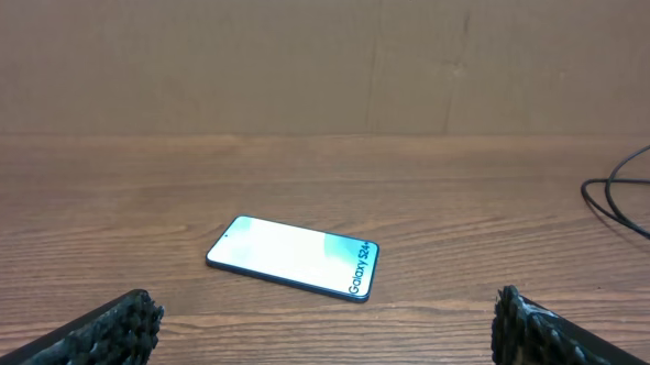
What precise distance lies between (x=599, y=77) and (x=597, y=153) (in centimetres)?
14.3

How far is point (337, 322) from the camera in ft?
0.958

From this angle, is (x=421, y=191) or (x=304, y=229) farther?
(x=421, y=191)

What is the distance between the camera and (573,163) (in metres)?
0.564

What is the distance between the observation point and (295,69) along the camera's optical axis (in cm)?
57.5

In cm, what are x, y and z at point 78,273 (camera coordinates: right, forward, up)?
(-22.6, 32.8, -8.3)

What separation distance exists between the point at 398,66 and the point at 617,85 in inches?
16.39

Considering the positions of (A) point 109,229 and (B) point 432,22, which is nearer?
(A) point 109,229

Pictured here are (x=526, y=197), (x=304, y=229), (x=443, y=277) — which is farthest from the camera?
(x=526, y=197)

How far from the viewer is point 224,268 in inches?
13.26

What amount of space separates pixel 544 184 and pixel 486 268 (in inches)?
9.15

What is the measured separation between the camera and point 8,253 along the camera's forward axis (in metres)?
0.348

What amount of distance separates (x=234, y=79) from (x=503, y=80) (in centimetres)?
45.7

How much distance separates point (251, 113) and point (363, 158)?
20.6cm

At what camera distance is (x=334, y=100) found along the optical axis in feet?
1.986

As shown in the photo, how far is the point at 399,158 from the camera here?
55.3 centimetres

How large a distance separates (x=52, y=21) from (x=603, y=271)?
757 millimetres

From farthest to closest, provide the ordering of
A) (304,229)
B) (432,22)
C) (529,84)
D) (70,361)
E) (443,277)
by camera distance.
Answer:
1. (529,84)
2. (432,22)
3. (304,229)
4. (443,277)
5. (70,361)

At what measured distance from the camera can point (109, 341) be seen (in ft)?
0.257

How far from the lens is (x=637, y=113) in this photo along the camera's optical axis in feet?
2.200

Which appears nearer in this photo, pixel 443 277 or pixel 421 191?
pixel 443 277

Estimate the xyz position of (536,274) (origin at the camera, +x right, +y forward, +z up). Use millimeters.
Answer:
(207, 345, -90)

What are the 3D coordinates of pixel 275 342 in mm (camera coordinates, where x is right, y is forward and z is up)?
(-38, 274, -123)
